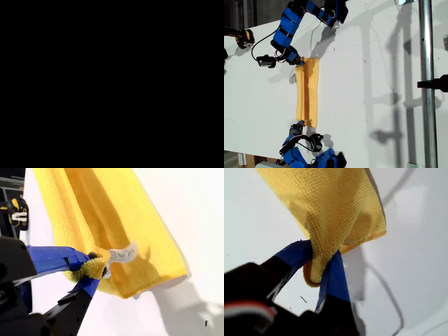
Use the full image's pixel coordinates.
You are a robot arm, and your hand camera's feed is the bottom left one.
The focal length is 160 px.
depth to the towel @ (115, 214) (metres) = 0.21
the surface at (211, 272) z distance from camera (metres) = 0.14
estimated depth of the surface at (153, 217) (metres) = 0.17
